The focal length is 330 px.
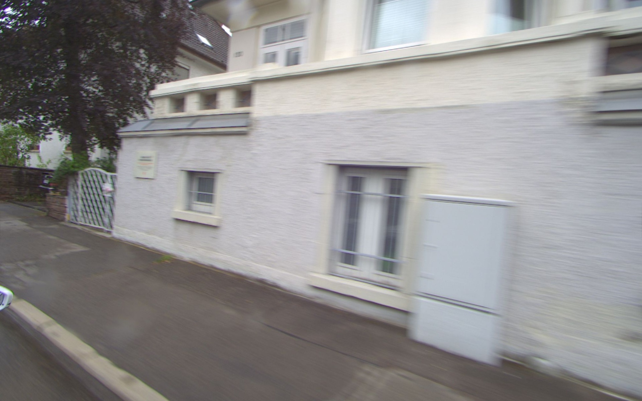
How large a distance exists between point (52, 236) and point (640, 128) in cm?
894

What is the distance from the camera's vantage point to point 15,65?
667 cm

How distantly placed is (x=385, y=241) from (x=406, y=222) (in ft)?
1.52

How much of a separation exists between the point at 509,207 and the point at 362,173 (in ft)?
5.89

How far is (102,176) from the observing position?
8.32 metres

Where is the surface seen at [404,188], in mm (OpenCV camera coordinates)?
(956, -231, 3845)

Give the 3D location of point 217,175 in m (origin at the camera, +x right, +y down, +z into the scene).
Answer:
(-1.73, -0.54, 5.42)

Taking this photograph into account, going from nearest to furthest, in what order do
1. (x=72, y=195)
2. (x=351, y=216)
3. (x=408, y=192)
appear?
(x=408, y=192)
(x=351, y=216)
(x=72, y=195)

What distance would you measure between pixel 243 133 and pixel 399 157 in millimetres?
2453

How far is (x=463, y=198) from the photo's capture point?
3.37m

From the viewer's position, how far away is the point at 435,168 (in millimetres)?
3545

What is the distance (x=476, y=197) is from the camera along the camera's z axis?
11.0 ft

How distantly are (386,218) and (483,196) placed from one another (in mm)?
1190

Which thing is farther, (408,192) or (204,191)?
(204,191)

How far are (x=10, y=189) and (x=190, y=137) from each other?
10.6 metres

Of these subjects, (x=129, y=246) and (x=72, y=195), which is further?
(x=72, y=195)

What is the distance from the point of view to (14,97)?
347 inches

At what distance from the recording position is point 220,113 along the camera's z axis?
5.49 metres

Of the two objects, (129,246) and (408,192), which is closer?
(408,192)

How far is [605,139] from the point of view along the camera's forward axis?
9.24 ft

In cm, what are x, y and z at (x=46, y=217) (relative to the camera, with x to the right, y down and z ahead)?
(-712, 20, 852)

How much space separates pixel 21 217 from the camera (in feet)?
27.3

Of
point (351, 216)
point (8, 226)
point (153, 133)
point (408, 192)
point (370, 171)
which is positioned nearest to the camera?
point (408, 192)
